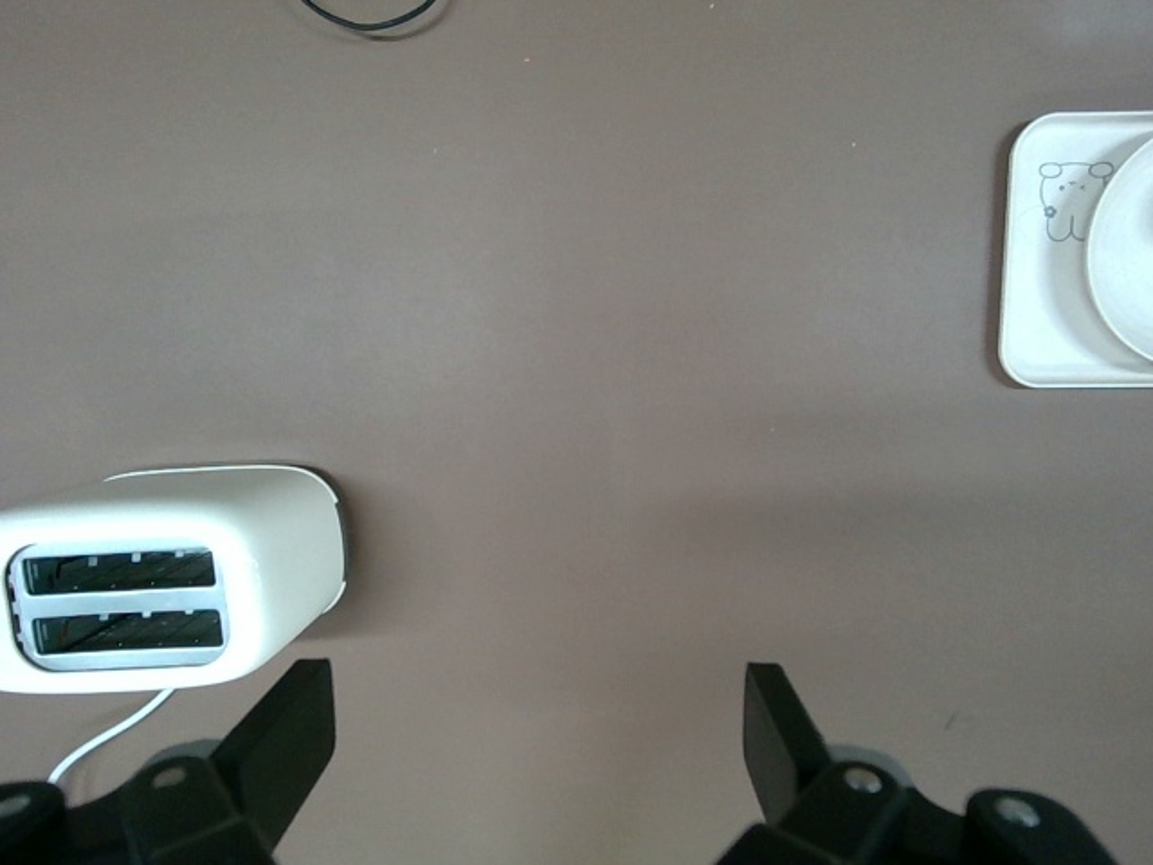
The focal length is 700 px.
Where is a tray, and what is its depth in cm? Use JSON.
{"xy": [1045, 269], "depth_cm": 57.4}
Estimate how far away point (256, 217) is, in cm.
58.0
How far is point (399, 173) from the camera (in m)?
0.57
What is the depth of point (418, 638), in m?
0.62
